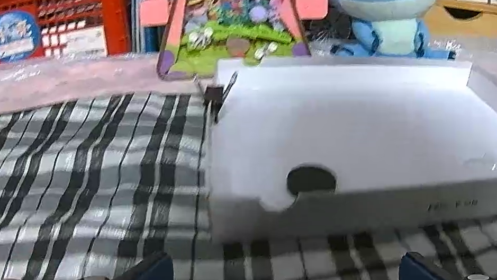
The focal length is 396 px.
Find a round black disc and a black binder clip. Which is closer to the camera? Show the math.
Round black disc: pixel (311, 180), depth ≈ 26.7 cm
Black binder clip: pixel (215, 92), depth ≈ 31.8 cm
Depths: 26.7 < 31.8
Closer: round black disc
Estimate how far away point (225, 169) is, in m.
0.279
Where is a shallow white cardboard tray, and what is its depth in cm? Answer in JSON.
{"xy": [424, 206], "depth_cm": 22.8}
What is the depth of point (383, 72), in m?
0.417
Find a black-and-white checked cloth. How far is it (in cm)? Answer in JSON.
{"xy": [43, 166], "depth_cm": 27.7}
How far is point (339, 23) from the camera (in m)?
0.559
